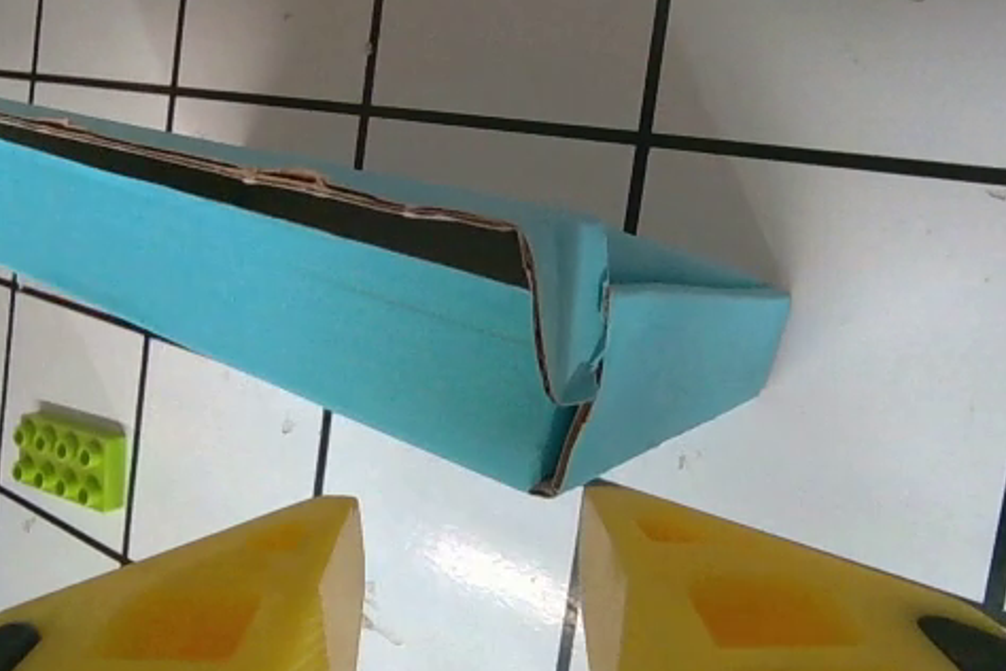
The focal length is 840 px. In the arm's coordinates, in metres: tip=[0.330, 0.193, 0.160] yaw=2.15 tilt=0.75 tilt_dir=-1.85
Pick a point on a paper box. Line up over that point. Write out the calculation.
Paper box: pixel (531, 345)
Spot straight below the gripper: (596, 473)
Offset right in the picture ≈ -0.001 m
Offset up in the picture ≈ 0.020 m
Picture right, in the arm's axes = (cos(yaw), sin(yaw)) = (cos(2.15), sin(2.15)) = (-0.547, 0.837)
Picture up, in the arm's axes = (-sin(yaw), cos(yaw)) = (-0.837, -0.547)
Move = offset right × picture right + offset up × picture up = -0.001 × (-0.547, 0.837) + 0.020 × (-0.837, -0.547) = (-0.016, -0.012) m
New position = tip + move = (0.330, 0.193) + (-0.016, -0.012) = (0.314, 0.181) m
Distance to move = √((-0.016)² + (-0.012)²) = 0.02000 m
Lined up to begin with (within 0.02 m)? 0.02000 ≥ 0.02, so no
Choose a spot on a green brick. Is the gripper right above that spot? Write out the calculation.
Green brick: pixel (71, 457)
Spot straight below the gripper: (596, 473)
Offset right in the picture ≈ -0.283 m
Offset up in the picture ≈ -0.038 m
Picture right, in the arm's axes = (cos(yaw), sin(yaw)) = (cos(2.15), sin(2.15)) = (-0.547, 0.837)
Picture up, in the arm's axes = (-sin(yaw), cos(yaw)) = (-0.837, -0.547)
Move = offset right × picture right + offset up × picture up = -0.283 × (-0.547, 0.837) + (-0.038) × (-0.837, -0.547) = (0.187, -0.216) m
New position = tip + move = (0.330, 0.193) + (0.187, -0.216) = (0.517, -0.023) m
Distance to move = √(0.187² + (-0.216)²) = 0.286 m
Lined up (within 0.02 m)? 0.286 ≥ 0.02, so no
